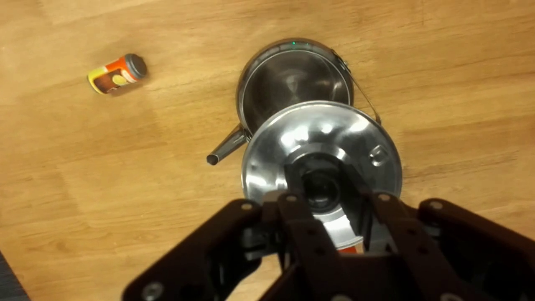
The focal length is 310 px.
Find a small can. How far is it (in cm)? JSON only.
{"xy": [125, 70], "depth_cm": 32.1}
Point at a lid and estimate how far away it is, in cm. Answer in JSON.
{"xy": [322, 126], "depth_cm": 17.8}
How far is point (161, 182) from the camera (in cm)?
40.3
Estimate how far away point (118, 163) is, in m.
0.395
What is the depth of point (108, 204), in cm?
42.0
